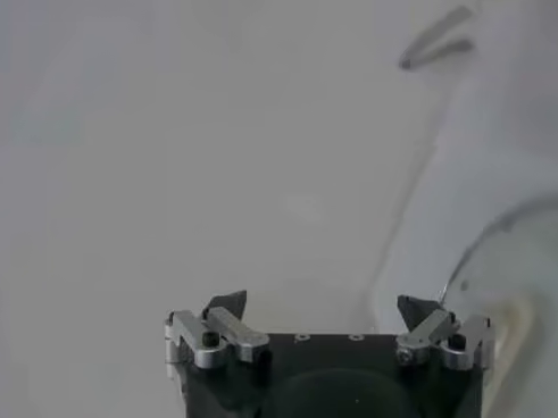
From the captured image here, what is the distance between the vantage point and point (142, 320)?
27.96 inches

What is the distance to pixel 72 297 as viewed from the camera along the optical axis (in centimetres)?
69.2

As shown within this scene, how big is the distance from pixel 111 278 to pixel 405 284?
507 mm

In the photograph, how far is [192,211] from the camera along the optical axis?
64.8 centimetres

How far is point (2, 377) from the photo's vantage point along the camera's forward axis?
2.348ft

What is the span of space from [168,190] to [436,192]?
0.427 m

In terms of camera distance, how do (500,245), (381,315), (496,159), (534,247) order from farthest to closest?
1. (381,315)
2. (496,159)
3. (500,245)
4. (534,247)

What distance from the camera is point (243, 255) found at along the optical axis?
668 millimetres

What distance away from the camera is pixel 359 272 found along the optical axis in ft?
2.195

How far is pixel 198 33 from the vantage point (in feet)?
1.855

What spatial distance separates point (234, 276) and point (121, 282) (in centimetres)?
20.4

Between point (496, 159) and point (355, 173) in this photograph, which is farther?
point (355, 173)

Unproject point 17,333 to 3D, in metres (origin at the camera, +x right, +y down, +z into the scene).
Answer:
(-0.465, 0.222, 0.691)

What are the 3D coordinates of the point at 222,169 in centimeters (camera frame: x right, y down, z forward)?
(-9.3, -6.5, 62.6)

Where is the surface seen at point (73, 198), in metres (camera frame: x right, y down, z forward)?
(-0.340, -0.018, 0.640)

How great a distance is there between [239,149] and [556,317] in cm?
47.9

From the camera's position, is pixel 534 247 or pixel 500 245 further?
pixel 500 245

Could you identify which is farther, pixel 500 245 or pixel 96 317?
pixel 96 317

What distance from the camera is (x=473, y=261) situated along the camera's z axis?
39.0 centimetres

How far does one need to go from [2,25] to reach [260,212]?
463 millimetres

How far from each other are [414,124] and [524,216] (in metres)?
0.303

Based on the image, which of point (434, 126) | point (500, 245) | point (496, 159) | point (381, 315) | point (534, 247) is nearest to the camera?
point (534, 247)

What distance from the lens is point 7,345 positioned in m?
0.695
